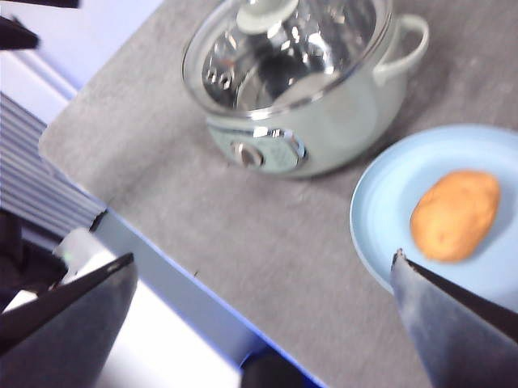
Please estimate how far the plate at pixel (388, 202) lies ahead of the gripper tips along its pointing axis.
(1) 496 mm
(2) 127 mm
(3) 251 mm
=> (3) 251 mm
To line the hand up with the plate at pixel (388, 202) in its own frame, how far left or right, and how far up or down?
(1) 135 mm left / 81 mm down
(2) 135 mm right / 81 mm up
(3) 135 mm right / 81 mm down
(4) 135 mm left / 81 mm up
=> (3) 135 mm right / 81 mm down
